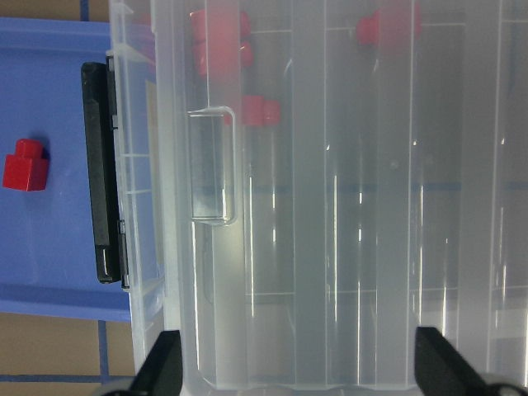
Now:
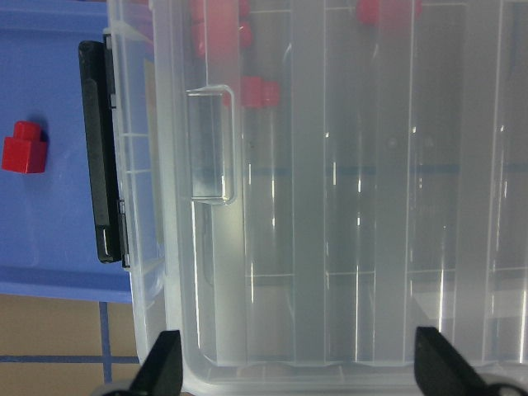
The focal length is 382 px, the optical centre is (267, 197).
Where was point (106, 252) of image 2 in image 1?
[106, 273]
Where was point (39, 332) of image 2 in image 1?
[37, 351]
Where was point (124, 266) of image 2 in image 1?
[123, 286]
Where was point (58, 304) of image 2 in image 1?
[57, 323]
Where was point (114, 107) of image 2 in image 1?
[115, 128]
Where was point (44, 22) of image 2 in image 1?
[47, 42]
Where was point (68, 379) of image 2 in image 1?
out of view
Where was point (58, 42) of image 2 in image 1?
[60, 61]
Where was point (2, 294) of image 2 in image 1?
[1, 312]
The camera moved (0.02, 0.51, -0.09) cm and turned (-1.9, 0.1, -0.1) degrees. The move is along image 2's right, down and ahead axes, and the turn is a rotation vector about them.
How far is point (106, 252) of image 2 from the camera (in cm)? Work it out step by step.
Same point in image 1: (106, 273)
Lens distortion: small
Corrected for the turn = (106, 273) rotated by (1.9, -0.1, 0.1) degrees = (106, 260)
Parallax in y = 260 − 252 = 8 px, too small to triangulate
Estimated depth ≈ 31.1 cm
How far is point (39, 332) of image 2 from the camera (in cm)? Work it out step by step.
Same point in image 1: (37, 351)
Lens distortion: small
Corrected for the turn = (37, 351) rotated by (1.9, -0.1, 0.1) degrees = (39, 336)
Parallax in y = 336 − 332 = 4 px, too small to triangulate
Estimated depth ≈ 48.4 cm
